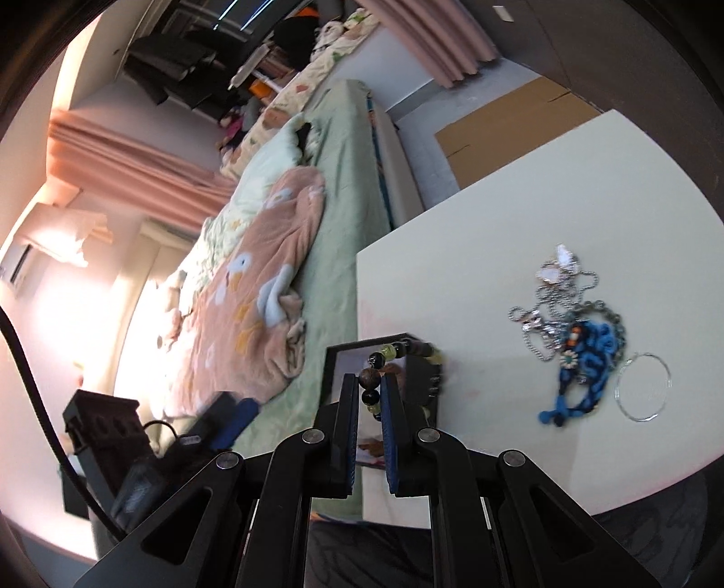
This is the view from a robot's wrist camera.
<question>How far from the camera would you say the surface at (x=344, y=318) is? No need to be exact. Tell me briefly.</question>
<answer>Roughly 0.4 metres.</answer>
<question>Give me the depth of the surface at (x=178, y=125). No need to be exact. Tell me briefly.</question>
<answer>Close to 1.5 metres.</answer>
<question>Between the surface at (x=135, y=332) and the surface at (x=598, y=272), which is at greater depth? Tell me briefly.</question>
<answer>The surface at (x=135, y=332), I'd say.</answer>
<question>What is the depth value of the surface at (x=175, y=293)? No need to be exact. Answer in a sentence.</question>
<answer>That's 1.3 metres.</answer>
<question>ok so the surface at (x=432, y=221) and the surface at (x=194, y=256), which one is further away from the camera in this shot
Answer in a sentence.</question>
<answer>I think the surface at (x=194, y=256).</answer>
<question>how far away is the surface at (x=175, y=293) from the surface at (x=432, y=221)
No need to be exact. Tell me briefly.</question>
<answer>Somewhere around 1.5 metres.</answer>
